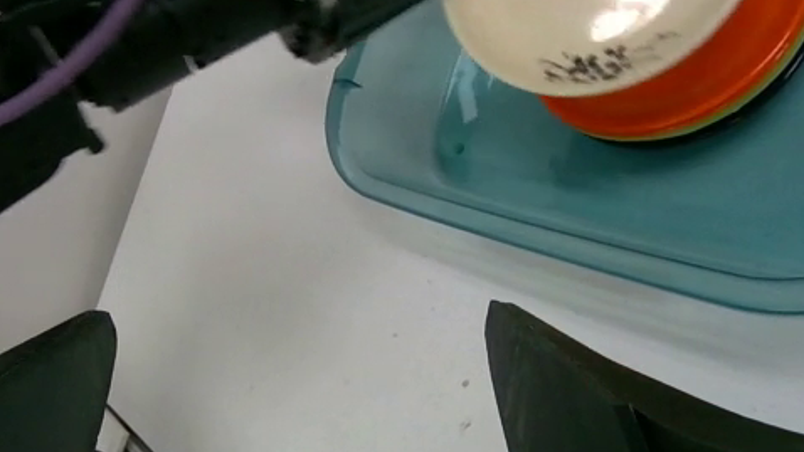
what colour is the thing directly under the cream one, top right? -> orange-red
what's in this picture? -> A wrist-camera view of a white surface with a teal plastic tray holding a cream dish with a dark floral print on top of an orange one, with dark gripper fingers at the bottom and a blurry black arm-like part with a purple cable at the upper left.
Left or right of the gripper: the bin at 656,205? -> Right
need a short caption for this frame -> Stacked dishes in a teal tray
